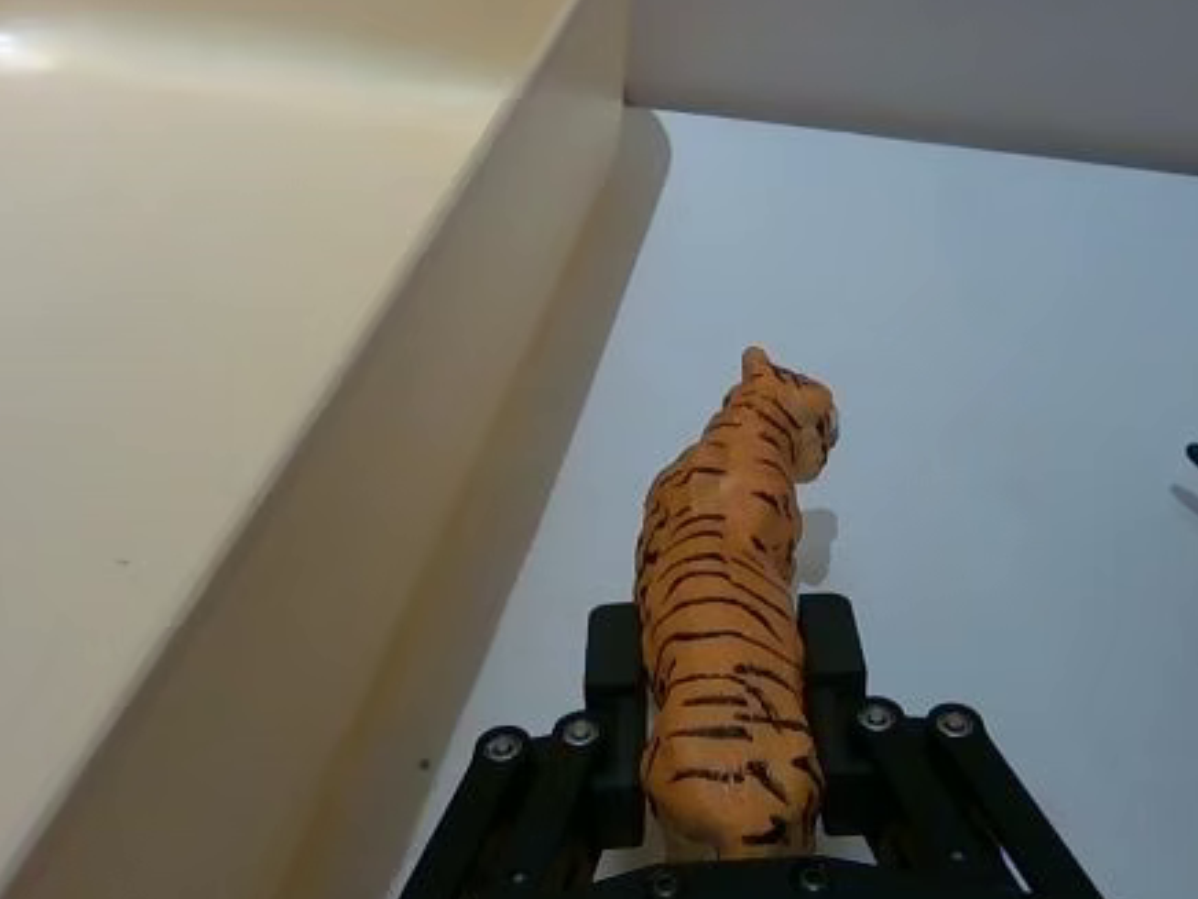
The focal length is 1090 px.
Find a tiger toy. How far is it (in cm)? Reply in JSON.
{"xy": [726, 625], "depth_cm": 15.5}
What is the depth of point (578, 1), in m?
0.209
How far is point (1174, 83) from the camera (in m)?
0.308
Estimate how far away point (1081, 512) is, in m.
0.231
